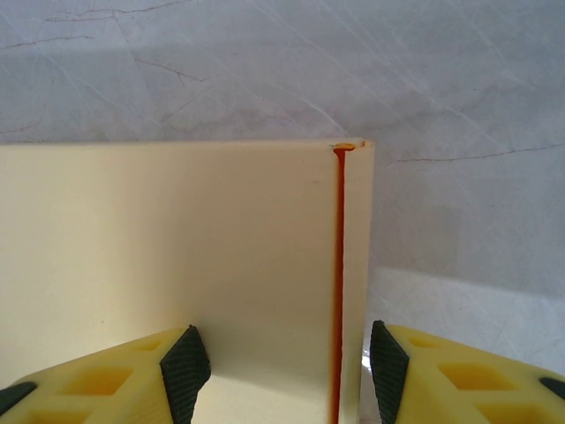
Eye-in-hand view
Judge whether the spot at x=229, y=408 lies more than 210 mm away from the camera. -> No
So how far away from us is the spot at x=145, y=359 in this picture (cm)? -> The spot at x=145, y=359 sits about 7.1 cm away.
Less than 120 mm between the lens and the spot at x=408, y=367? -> Yes
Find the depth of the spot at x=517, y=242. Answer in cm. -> The spot at x=517, y=242 sits about 10.3 cm away.
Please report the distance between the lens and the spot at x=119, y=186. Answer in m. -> It's about 0.088 m away.
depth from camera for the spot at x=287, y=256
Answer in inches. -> Close to 3.2 in.
